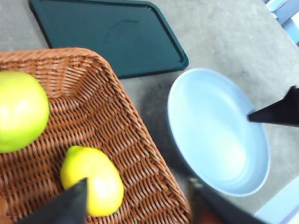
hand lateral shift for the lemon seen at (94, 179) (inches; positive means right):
-2
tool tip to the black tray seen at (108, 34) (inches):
16
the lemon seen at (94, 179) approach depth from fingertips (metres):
0.14
